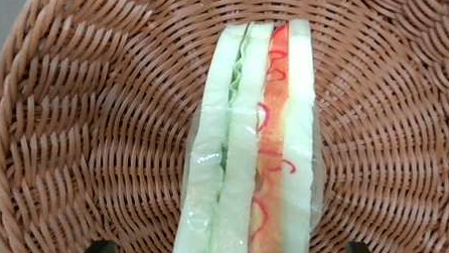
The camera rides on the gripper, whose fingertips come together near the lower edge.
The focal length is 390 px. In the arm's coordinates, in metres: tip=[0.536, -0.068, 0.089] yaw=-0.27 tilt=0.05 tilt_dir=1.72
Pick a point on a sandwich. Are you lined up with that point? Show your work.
Sandwich: at (245, 200)
Going straight down, the gripper lands at: (233, 248)
Error right in the picture ~ 0.006 m
Error up in the picture ~ 0.027 m
Picture right, in the arm's axes = (cos(yaw), sin(yaw)) = (cos(-0.27), sin(-0.27)) = (0.964, -0.267)
Picture up, in the arm's axes = (-sin(yaw), cos(yaw)) = (0.267, 0.964)
Move = error right * picture right + error up * picture up = 0.006 * (0.964, -0.267) + 0.027 * (0.267, 0.964) = (0.013, 0.024) m
Target = tip + move = (0.536, -0.068) + (0.013, 0.024) = (0.549, -0.044) m
Length of the move = sqrt(0.013**2 + 0.024**2) = 0.027 m
Lined up (within 0.02 m)? 0.027 >= 0.02, so no
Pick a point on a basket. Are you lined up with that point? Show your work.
Basket: at (441, 108)
Going straight down, the gripper lands at: (233, 248)
Error right in the picture ~ 0.118 m
Error up in the picture ~ 0.051 m
Picture right, in the arm's axes = (cos(yaw), sin(yaw)) = (cos(-0.27), sin(-0.27)) = (0.964, -0.267)
Picture up, in the arm's axes = (-sin(yaw), cos(yaw)) = (0.267, 0.964)
Move = error right * picture right + error up * picture up = 0.118 * (0.964, -0.267) + 0.051 * (0.267, 0.964) = (0.127, 0.018) m
Target = tip + move = (0.536, -0.068) + (0.127, 0.018) = (0.663, -0.050) m
Length of the move = sqrt(0.127**2 + 0.018**2) = 0.128 m
Lined up (within 0.02 m)? 0.128 >= 0.02, so no
